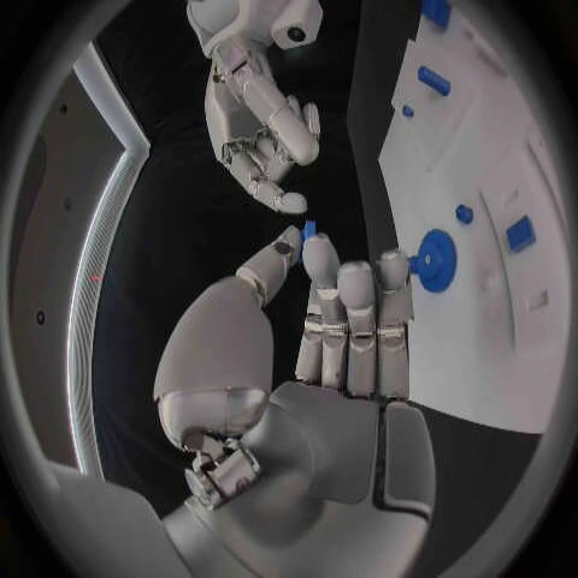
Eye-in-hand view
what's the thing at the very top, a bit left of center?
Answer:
It's a pale robotic hand with jointed fingers, hanging down into the view.
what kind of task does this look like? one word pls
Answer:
Manipulation
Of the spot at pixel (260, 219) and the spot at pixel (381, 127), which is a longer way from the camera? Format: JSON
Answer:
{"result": "spot at pixel (260, 219)"}
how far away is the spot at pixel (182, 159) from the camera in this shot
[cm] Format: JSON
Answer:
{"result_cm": 89.4}
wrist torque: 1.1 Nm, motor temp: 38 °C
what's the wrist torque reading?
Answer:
1.1 Nm
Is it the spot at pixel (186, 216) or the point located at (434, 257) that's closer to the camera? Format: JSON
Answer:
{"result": "point located at (434, 257)"}
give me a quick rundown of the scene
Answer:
Two pale robotic hands face each other over a black surface, with a small blue piece at the fingertips of the nearer one. On the right is a white surface with several blue parts on it. A bright strip of light runs along the left side.
